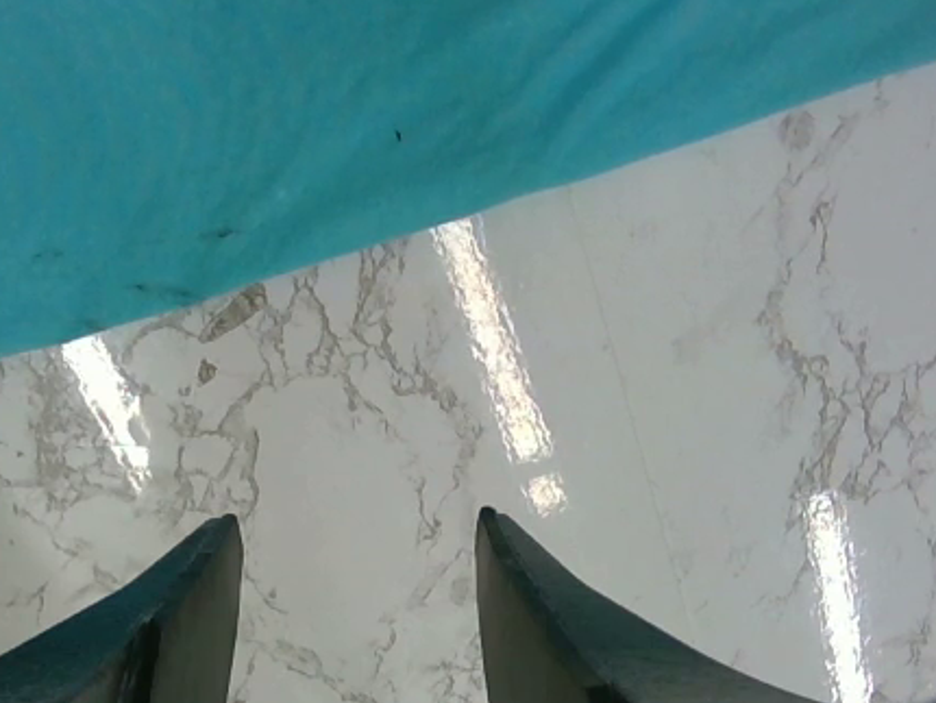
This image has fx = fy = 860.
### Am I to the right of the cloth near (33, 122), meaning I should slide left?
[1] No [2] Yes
[2] Yes

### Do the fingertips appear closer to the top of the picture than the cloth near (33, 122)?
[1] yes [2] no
[2] no

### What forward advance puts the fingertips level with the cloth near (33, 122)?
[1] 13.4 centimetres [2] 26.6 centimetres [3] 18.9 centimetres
[1] 13.4 centimetres

